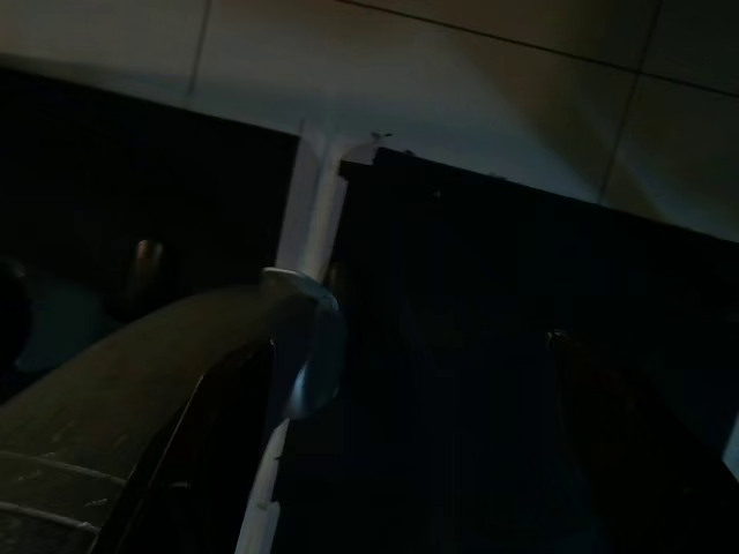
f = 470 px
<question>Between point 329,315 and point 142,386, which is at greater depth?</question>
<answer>point 329,315</answer>
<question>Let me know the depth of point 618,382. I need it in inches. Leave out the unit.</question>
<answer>3.3</answer>
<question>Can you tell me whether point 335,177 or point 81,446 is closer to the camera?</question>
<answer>point 81,446</answer>
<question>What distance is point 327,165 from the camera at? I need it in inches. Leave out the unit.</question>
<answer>19.1</answer>
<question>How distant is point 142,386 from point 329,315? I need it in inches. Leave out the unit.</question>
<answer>7.1</answer>
